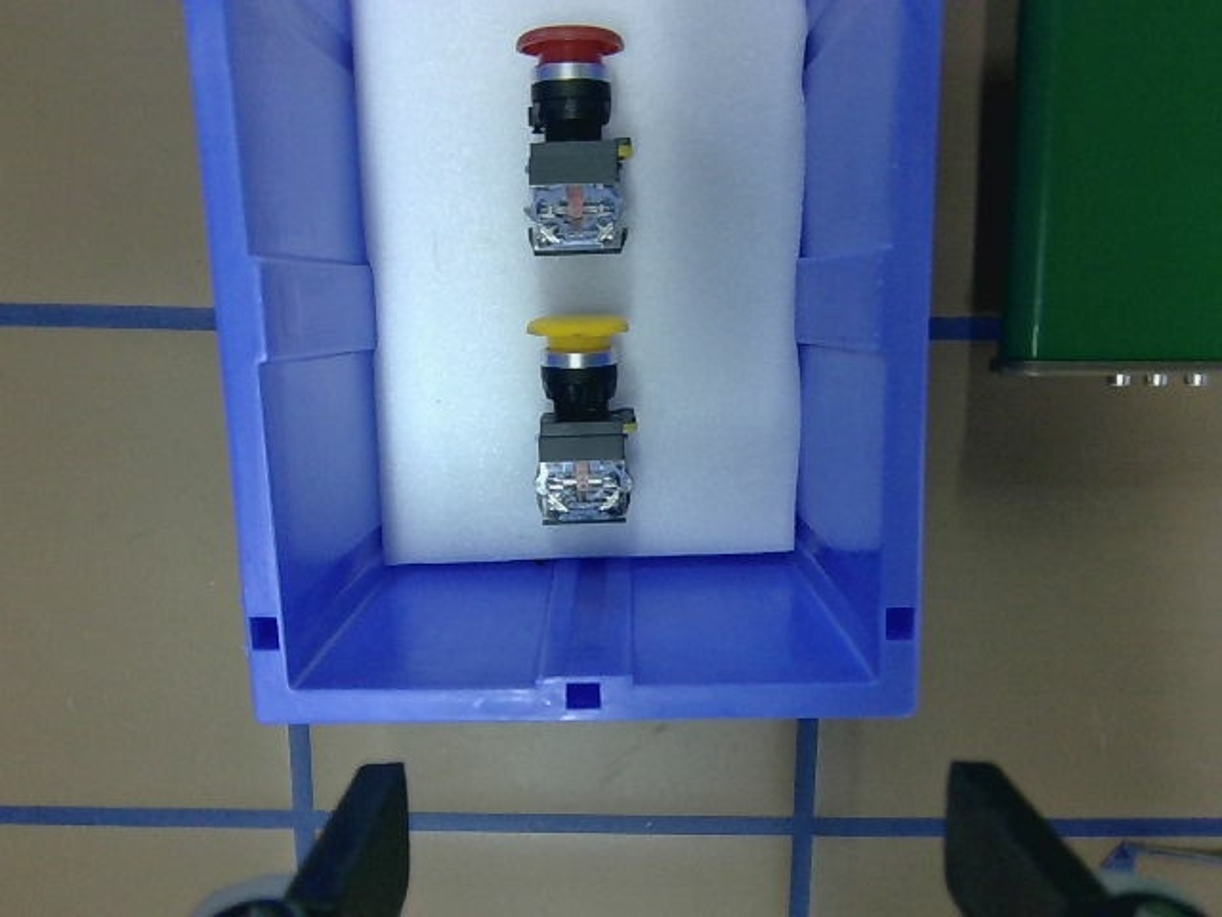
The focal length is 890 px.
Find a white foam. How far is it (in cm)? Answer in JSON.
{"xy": [707, 77], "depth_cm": 33.7}
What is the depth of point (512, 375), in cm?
35.8
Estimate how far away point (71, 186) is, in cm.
37.5
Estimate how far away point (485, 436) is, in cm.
36.2
